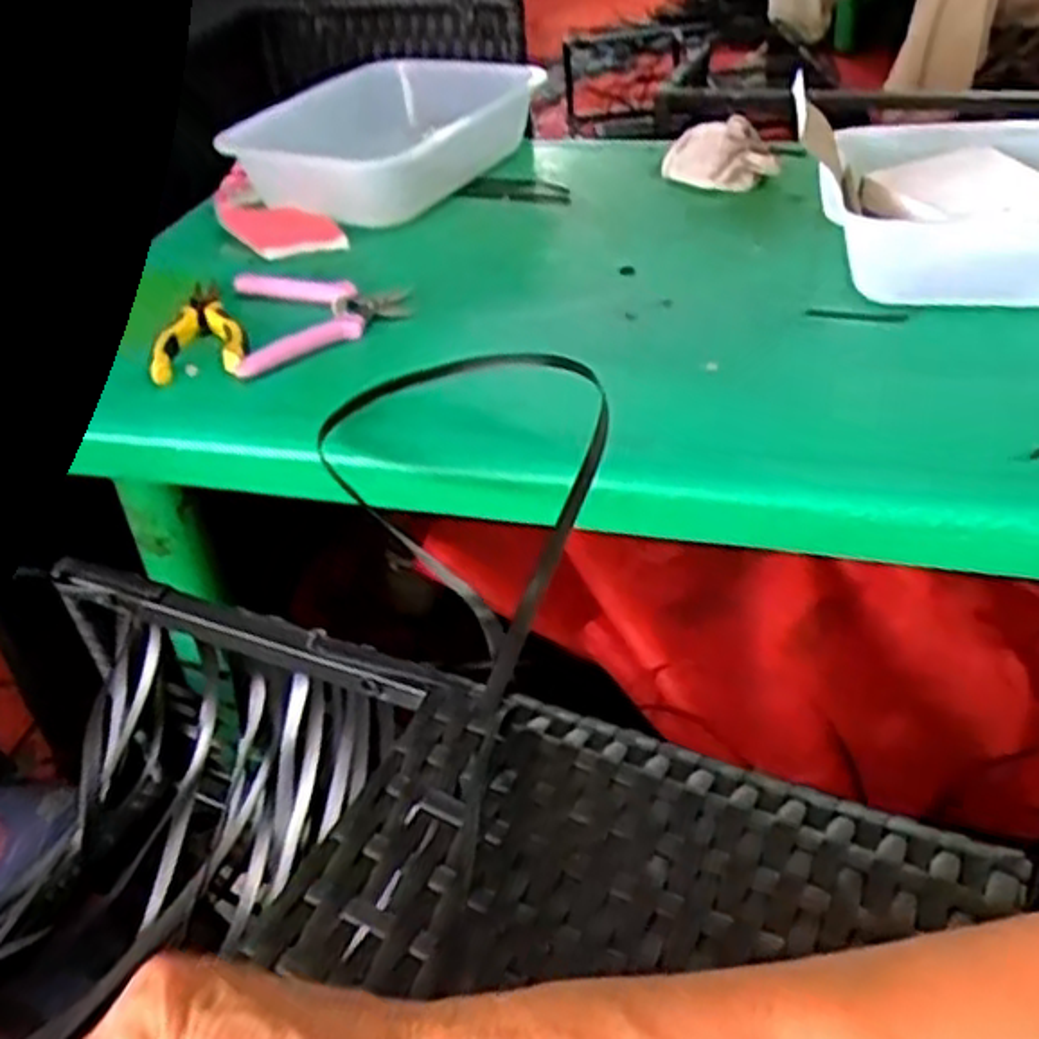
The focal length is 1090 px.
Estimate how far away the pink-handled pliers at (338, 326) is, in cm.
80.0
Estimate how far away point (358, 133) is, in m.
0.994
